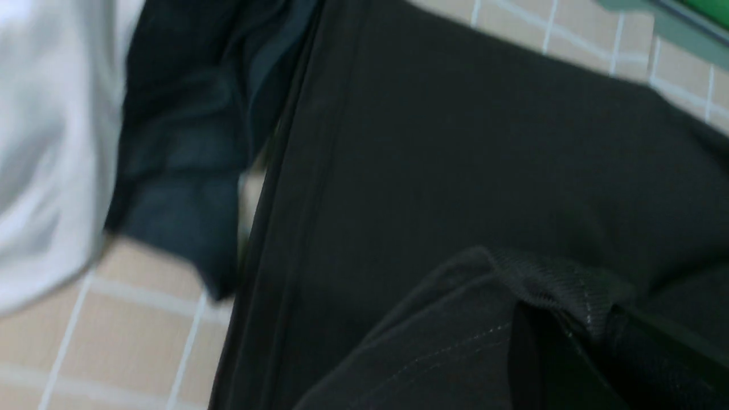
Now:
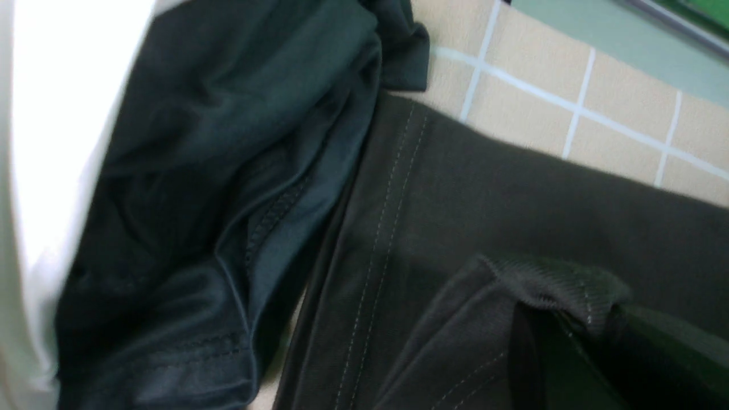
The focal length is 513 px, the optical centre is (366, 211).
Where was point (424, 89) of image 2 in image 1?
out of view
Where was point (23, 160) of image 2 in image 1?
out of view
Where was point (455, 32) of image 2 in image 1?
out of view
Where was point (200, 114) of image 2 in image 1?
out of view
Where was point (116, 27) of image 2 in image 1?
out of view
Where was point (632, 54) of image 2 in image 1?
out of view
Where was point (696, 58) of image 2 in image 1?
out of view
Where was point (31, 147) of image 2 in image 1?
out of view
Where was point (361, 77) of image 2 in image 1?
out of view
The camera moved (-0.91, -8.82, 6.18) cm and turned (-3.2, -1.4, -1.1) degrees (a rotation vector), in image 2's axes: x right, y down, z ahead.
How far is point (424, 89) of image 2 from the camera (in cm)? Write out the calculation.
Match in image 1: out of view, so can't triangulate
Estimated depth ≈ 18.5 cm
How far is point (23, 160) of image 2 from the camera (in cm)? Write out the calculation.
Match in image 1: out of view, so can't triangulate
Estimated depth ≈ 9.1 cm
